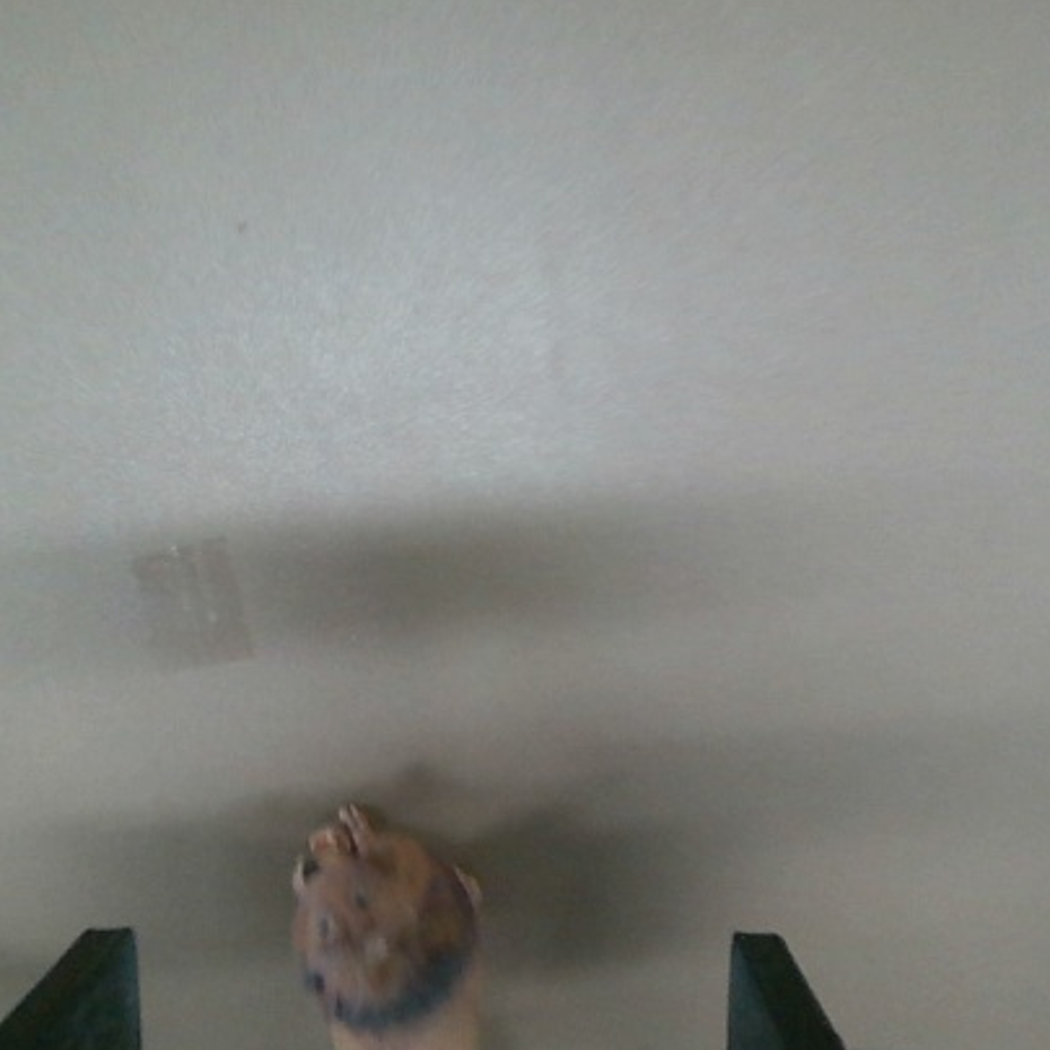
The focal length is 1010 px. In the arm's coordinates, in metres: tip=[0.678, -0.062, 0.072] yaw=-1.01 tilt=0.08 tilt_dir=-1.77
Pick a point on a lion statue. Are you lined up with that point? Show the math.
Lion statue: at (395, 968)
Going straight down, the gripper lands at: (439, 787)
Gap right in the picture ≈ -0.009 m
Gap up in the picture ≈ -0.022 m
Picture right, in the arm's axes = (cos(yaw), sin(yaw)) = (cos(-1.01), sin(-1.01)) = (0.532, -0.847)
Picture up, in the arm's axes = (-sin(yaw), cos(yaw)) = (0.847, 0.532)
Move = gap right * picture right + gap up * picture up = -0.009 * (0.532, -0.847) + (-0.022) * (0.847, 0.532) = (-0.023, -0.004) m
New position = tip + move = (0.678, -0.062) + (-0.023, -0.004) = (0.655, -0.066) m
Length of the move = sqrt((-0.023)^2 + (-0.004)^2) = 0.023 m
Lined up (within 0.02 m)? 0.023 >= 0.02, so no
